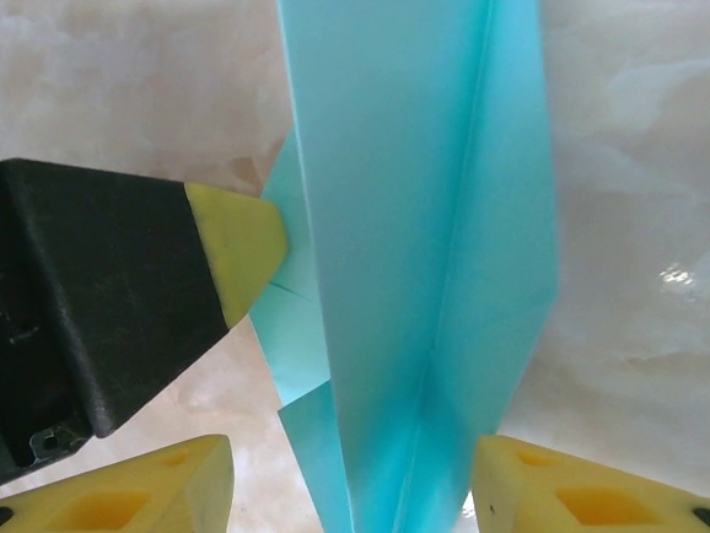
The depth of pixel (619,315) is 11.1 cm.
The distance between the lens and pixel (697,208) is 10.5 cm.
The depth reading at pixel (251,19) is 15.0 cm.
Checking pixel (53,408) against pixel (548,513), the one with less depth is pixel (548,513).
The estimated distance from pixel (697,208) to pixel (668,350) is 3.2 cm.
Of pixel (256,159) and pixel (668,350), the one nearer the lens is pixel (668,350).
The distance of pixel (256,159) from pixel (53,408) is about 9.1 cm.
